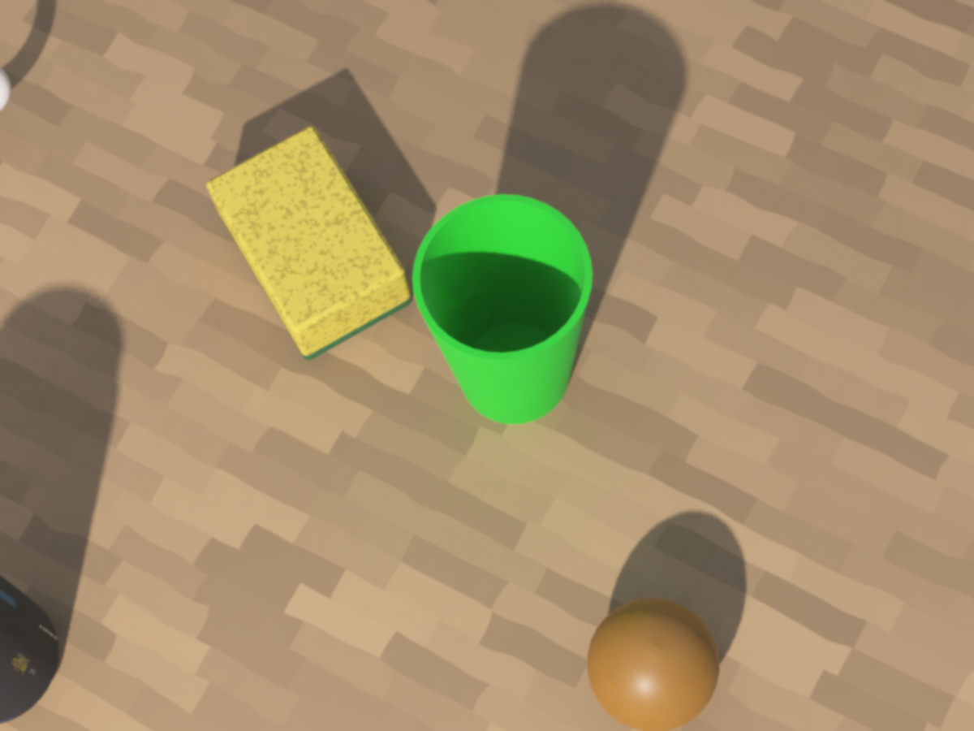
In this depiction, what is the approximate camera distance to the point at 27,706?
809 mm

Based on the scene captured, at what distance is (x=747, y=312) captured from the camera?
2.846ft

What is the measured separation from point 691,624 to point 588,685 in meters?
0.067

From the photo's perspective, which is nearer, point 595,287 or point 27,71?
point 595,287

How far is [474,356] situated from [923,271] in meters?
0.250

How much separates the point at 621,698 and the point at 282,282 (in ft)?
0.810

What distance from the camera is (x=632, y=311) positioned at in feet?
2.858

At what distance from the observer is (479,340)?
34.10 inches

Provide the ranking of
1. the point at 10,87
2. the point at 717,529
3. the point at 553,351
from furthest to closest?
the point at 10,87 → the point at 717,529 → the point at 553,351

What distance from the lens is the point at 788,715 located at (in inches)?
31.49

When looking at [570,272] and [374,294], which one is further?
[374,294]

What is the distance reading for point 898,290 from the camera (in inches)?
34.13

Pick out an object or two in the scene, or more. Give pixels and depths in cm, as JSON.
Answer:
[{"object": "cup", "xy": [505, 302], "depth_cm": 84.9}, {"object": "sponge", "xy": [310, 242], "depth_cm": 85.0}]

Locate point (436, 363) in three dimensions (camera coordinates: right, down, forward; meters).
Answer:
(-0.024, -0.001, 0.868)

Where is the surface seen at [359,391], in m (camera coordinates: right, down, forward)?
(-0.060, 0.012, 0.865)

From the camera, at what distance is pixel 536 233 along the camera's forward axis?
78.6cm

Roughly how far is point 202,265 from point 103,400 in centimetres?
8.2

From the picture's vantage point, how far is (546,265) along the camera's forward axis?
0.806 meters
